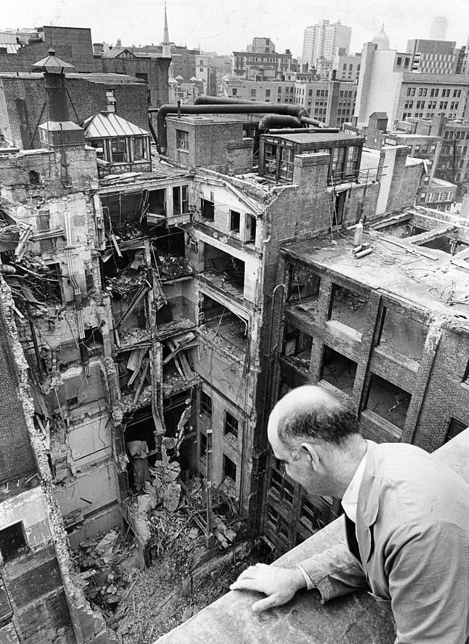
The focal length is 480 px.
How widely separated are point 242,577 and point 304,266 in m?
18.7

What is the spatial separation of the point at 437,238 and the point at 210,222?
13024 mm

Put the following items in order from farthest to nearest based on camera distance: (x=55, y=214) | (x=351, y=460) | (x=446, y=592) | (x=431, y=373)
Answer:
(x=55, y=214), (x=431, y=373), (x=351, y=460), (x=446, y=592)

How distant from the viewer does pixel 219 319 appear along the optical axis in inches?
1250

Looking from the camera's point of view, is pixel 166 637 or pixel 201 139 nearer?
pixel 166 637

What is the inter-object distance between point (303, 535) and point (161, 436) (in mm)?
10586

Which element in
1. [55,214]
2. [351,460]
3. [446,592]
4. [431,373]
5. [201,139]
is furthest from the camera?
[201,139]

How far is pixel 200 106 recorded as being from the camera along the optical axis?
117 ft

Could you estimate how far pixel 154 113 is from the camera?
144ft

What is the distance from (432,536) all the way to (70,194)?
22986 millimetres

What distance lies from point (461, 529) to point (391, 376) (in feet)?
57.8

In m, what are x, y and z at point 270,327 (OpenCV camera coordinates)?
(1.96, 0.32, 25.94)

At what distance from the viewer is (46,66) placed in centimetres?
3253

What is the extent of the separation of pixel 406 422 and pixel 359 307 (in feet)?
23.4

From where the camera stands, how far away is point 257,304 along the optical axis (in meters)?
25.0

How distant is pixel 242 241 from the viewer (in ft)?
82.2

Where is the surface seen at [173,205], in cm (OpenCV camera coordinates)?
(-357, -680, 2784)

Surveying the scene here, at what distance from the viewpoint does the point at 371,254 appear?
23.9 meters

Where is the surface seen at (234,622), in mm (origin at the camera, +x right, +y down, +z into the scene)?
(-3, 3170, 5043)

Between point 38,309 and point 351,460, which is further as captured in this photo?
point 38,309

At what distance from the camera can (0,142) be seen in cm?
3042

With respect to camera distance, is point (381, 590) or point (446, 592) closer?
point (446, 592)

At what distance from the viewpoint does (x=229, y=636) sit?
4.91m
